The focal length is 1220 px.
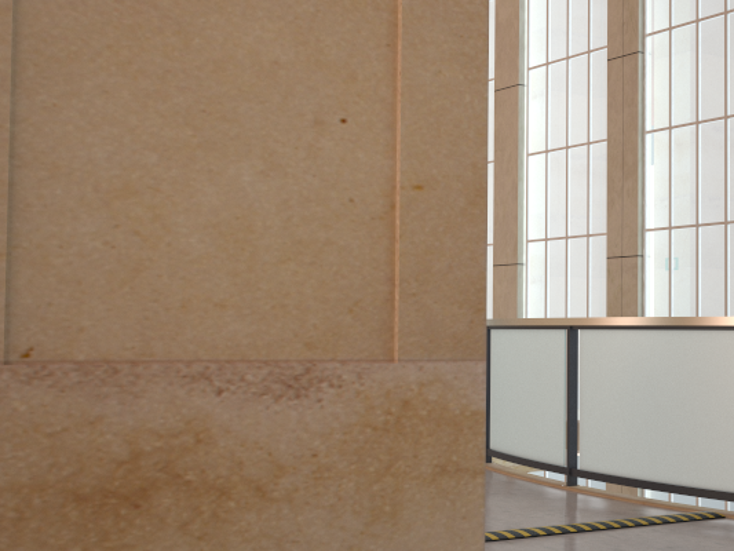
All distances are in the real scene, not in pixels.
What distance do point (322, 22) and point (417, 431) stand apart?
209 centimetres

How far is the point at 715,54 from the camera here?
63.7 feet

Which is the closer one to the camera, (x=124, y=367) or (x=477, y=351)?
(x=124, y=367)

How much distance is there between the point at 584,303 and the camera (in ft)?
72.1

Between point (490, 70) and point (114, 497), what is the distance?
20.4m

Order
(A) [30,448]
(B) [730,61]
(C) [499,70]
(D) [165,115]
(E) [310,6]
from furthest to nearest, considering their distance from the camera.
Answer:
(C) [499,70]
(B) [730,61]
(E) [310,6]
(D) [165,115]
(A) [30,448]

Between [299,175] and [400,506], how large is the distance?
1713 millimetres

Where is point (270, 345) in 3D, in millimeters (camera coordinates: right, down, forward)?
(-454, 329, 5774)

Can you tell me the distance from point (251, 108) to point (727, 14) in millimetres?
15211

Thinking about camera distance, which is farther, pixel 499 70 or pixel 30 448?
pixel 499 70

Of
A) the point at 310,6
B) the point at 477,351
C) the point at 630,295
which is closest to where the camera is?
the point at 310,6

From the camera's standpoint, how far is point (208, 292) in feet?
18.5

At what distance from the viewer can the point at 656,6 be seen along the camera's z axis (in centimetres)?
2063

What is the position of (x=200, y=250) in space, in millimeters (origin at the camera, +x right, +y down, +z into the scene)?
(-762, -117, 5611)

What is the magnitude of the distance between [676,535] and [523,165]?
1462 cm

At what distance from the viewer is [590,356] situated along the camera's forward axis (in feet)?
40.6

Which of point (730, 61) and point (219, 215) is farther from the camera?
point (730, 61)

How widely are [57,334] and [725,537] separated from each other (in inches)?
246

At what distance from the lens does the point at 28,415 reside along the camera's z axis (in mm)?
5163

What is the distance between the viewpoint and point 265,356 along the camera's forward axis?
5757 mm

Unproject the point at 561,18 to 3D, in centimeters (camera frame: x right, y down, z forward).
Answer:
(366, -483, 2283)

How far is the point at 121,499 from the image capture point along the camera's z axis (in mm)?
5355

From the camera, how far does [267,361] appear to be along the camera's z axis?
5.76 metres
